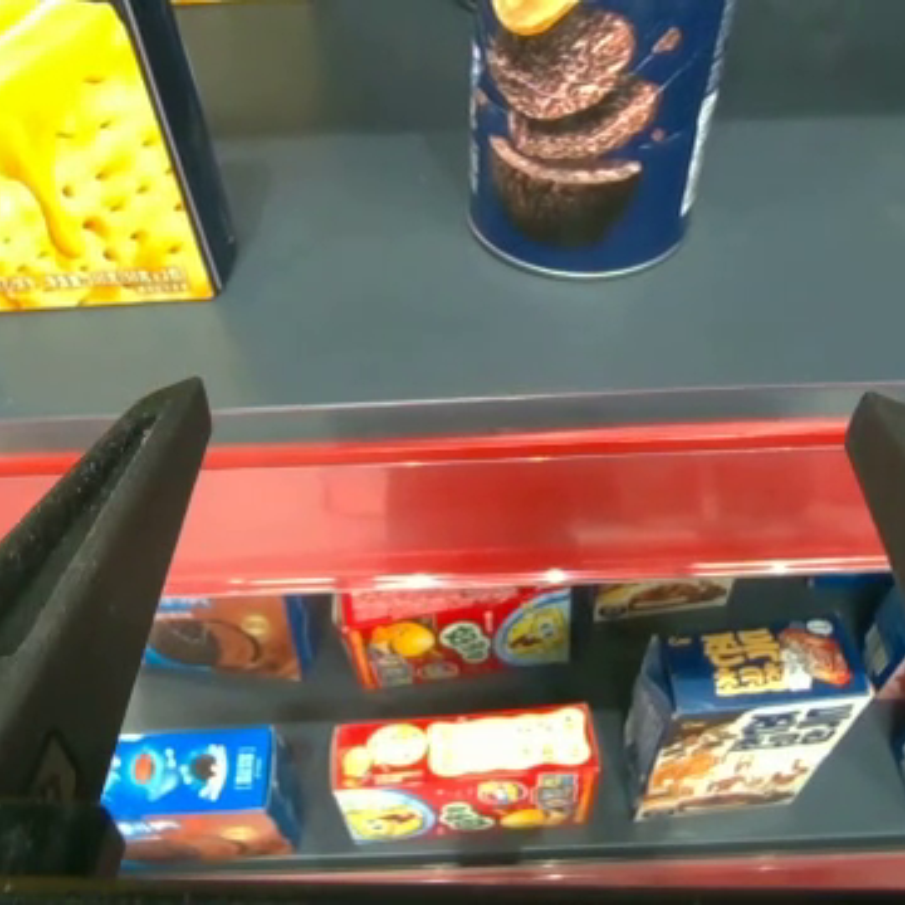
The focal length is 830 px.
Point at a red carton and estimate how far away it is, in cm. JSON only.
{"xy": [481, 770], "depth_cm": 41.4}
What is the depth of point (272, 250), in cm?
25.2
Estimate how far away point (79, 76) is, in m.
0.19
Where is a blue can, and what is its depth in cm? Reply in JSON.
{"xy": [594, 66], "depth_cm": 19.6}
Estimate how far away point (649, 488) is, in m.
0.21
